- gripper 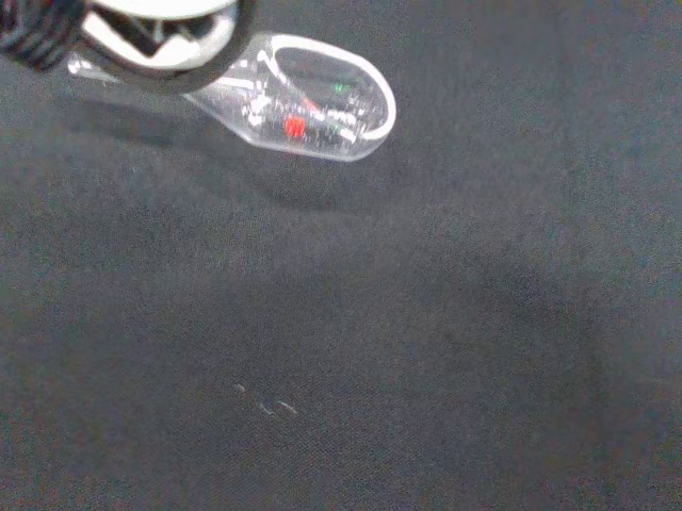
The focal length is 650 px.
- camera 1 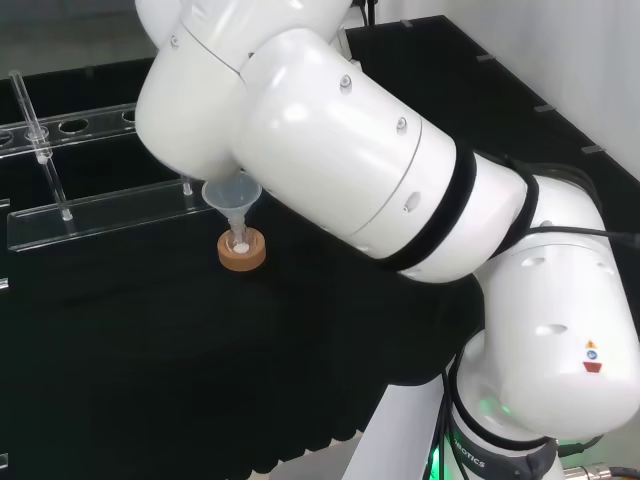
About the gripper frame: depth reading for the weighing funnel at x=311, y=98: 22.2 cm.
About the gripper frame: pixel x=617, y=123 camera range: 26.5 cm.
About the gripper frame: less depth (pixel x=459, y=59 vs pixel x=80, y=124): Pixel x=80, y=124.
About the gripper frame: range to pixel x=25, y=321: 18.6 cm.
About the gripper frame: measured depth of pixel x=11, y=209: 20.1 cm.
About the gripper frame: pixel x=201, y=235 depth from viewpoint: 20.8 cm.
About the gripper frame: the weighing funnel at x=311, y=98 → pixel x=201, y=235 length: 6.0 cm.
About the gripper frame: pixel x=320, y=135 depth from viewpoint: 22.3 cm.
